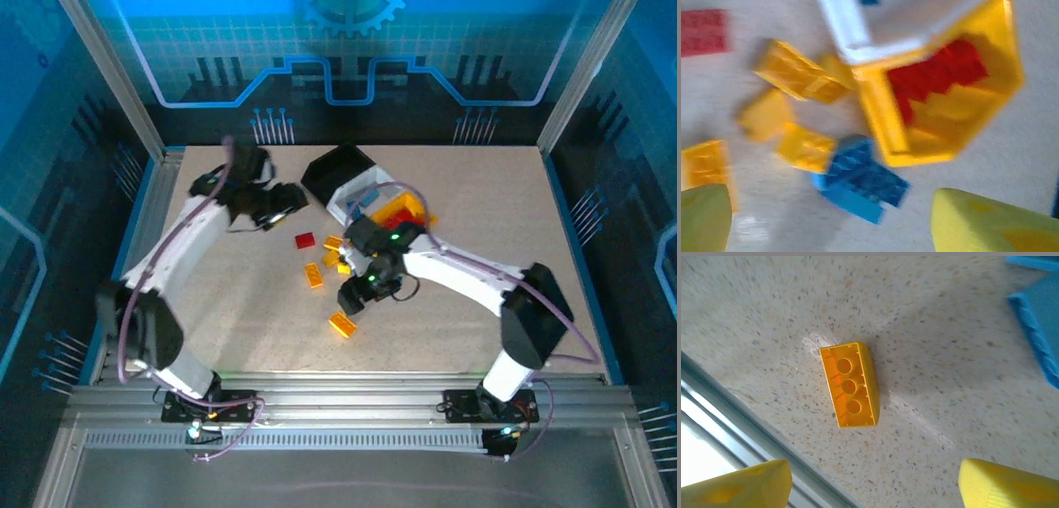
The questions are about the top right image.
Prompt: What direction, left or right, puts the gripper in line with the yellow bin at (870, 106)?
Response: right

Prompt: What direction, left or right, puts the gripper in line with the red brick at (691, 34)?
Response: left

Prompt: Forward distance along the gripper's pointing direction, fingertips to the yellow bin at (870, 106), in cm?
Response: 20.8

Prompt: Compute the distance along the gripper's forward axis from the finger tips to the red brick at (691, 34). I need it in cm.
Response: 15.9

